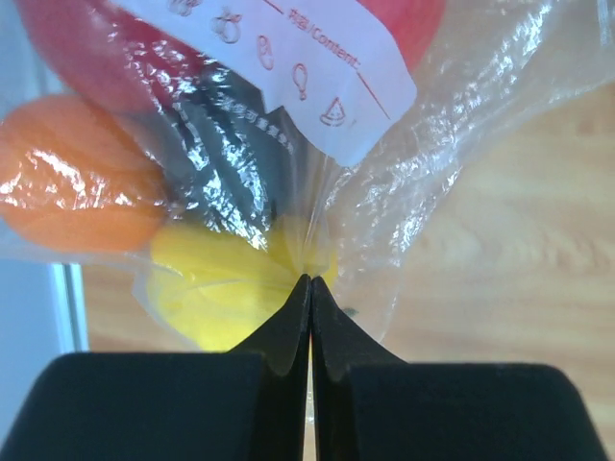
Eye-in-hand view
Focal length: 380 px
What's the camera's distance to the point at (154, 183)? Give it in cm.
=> 20.9 cm
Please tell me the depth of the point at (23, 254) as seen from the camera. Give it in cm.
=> 23.4 cm
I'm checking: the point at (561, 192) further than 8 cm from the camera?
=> Yep
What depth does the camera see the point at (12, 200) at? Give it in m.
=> 0.208 m
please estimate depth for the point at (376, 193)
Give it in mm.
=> 201 mm
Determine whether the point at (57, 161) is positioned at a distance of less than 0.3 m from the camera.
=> Yep
